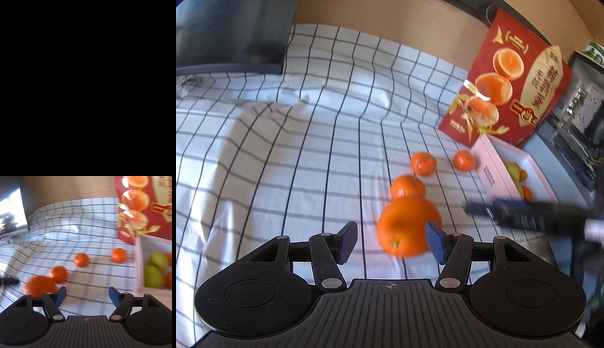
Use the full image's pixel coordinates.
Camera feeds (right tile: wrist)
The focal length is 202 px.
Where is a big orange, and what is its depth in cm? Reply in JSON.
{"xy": [406, 228], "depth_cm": 19.0}
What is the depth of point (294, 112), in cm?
32.5
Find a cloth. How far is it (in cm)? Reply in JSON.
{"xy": [283, 160], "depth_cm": 26.2}
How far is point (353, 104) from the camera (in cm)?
36.7
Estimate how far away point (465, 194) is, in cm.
35.2
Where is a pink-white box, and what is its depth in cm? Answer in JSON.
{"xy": [492, 171], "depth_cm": 37.1}
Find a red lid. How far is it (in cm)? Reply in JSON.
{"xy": [508, 80], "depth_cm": 34.9}
